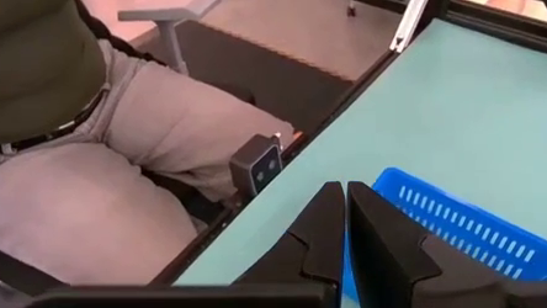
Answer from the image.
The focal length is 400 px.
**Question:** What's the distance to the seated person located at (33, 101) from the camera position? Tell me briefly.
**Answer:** The seated person located at (33, 101) appears at a camera distance of 69.3 cm.

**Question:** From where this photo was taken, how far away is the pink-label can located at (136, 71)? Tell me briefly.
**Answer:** The camera can't see the pink-label can from here.

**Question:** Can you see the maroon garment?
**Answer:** no

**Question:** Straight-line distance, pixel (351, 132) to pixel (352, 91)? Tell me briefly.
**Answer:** Measured point to point, pixel (351, 132) and pixel (352, 91) are 8.4 cm apart.

